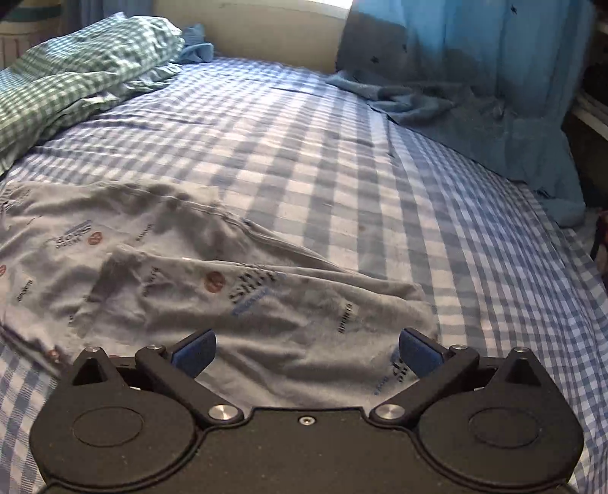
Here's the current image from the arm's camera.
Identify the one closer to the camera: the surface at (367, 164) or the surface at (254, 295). The surface at (254, 295)
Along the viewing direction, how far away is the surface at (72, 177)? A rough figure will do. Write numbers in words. Twenty-nine centimetres
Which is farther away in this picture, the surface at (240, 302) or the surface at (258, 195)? The surface at (258, 195)
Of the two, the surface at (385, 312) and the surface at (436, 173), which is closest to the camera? The surface at (385, 312)
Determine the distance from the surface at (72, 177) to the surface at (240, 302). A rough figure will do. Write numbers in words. Thirty-three centimetres
